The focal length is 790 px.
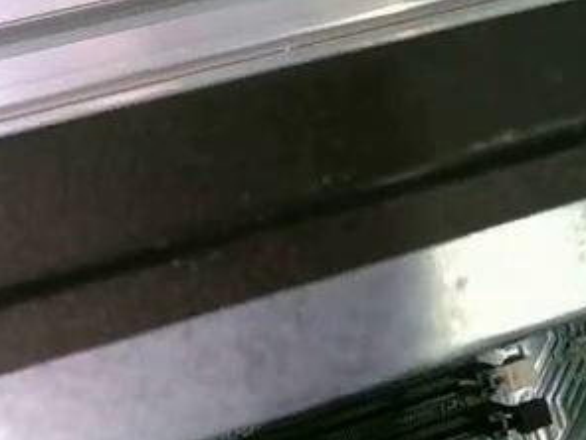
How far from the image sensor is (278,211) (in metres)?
0.042

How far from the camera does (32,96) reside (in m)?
0.211

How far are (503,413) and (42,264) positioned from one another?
15.9 cm

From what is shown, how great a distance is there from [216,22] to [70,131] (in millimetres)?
187

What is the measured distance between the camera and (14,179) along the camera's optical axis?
41 millimetres

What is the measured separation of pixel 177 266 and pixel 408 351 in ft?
0.045

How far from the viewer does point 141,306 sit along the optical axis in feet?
0.138

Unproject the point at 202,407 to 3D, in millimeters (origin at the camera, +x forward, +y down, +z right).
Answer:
(42, 10, -5)

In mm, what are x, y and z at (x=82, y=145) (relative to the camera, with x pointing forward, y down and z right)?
(42, -4, -11)

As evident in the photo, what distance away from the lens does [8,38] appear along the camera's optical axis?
8.48 inches

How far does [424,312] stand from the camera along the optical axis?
4.4cm

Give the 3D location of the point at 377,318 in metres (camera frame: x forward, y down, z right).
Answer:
(0.044, 0.005, 0.005)

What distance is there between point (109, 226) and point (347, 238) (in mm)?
13

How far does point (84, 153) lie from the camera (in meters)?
0.042

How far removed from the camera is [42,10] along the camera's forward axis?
216 mm

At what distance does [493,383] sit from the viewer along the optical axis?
0.181m
